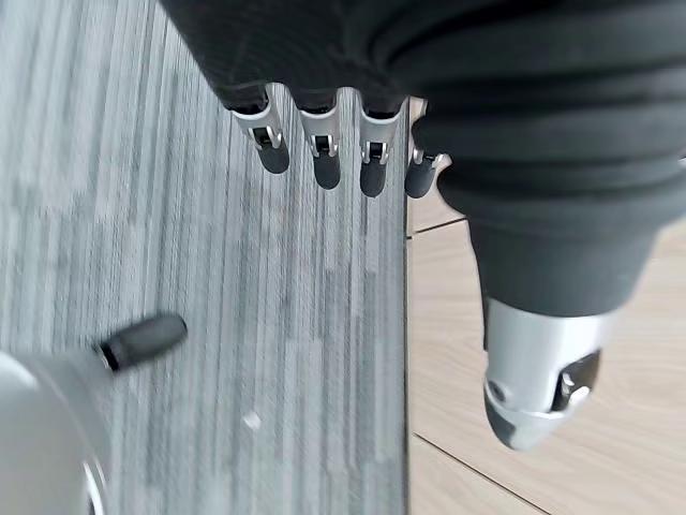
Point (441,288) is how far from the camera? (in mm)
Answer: 701 mm
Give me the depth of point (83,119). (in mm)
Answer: 562 mm
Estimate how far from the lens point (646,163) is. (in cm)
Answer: 5.2 cm
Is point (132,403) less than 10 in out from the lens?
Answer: no
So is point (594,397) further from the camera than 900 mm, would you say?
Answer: no
